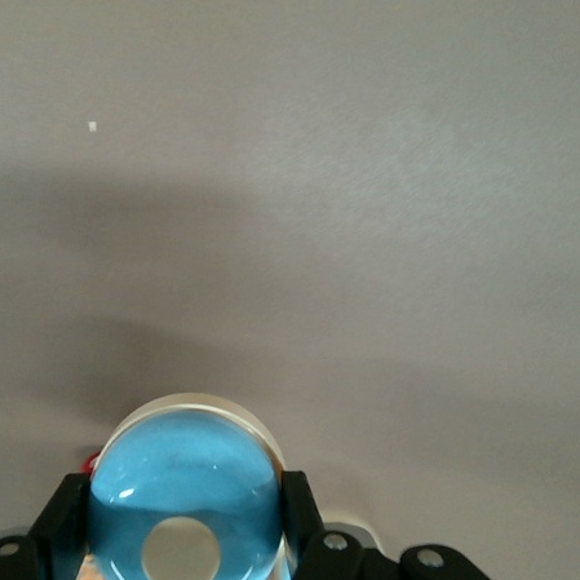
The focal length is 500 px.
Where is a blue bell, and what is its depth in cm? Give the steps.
Pixel: (184, 522)
Edge pixels: (89, 507), (279, 507)
Apparent span = 279 - 89 = 190 px
Real span ~ 5.3 cm
Distance = focal length * real span / apparent span = 500 * 5.3 / 190 = 13.9 cm
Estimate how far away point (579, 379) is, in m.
0.27
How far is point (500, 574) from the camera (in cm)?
30.2
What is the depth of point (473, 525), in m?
0.30
